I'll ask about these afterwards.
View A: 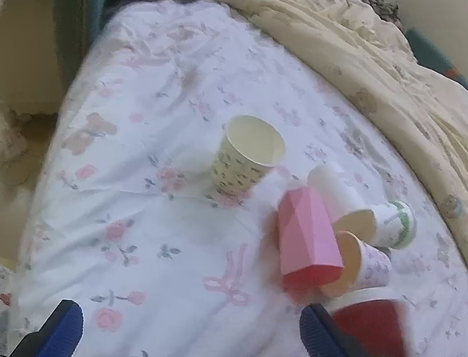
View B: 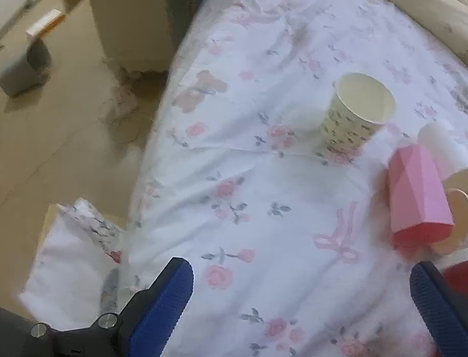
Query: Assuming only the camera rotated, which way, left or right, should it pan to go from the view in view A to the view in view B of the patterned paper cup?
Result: left
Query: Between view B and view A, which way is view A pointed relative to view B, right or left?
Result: right
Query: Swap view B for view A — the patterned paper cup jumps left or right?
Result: left
